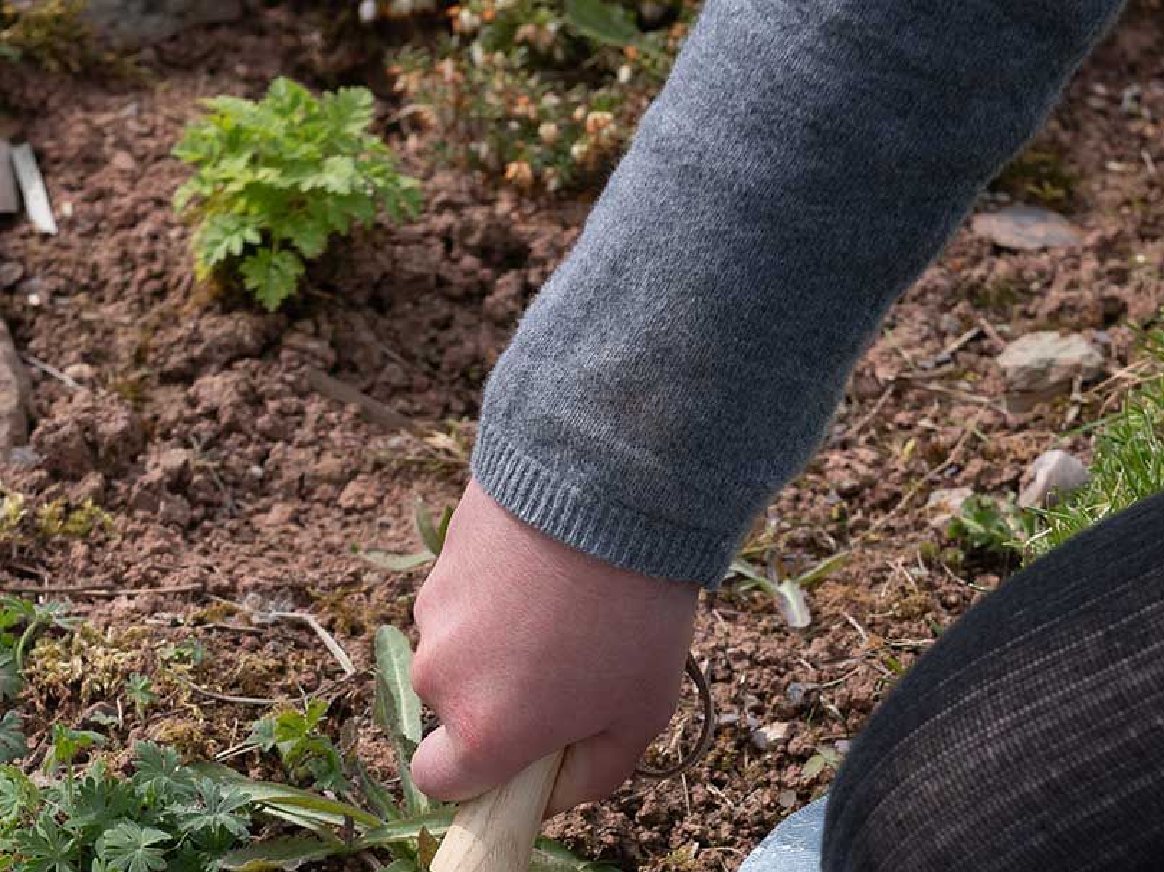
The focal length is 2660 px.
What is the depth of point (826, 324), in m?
0.788
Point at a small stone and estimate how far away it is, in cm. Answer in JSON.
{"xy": [1026, 229], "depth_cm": 127.5}
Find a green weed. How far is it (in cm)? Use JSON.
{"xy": [284, 183], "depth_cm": 114.3}
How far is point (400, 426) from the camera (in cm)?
117.2
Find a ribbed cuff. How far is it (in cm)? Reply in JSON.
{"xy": [596, 520], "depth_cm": 78.9}
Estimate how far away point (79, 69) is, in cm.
133.4
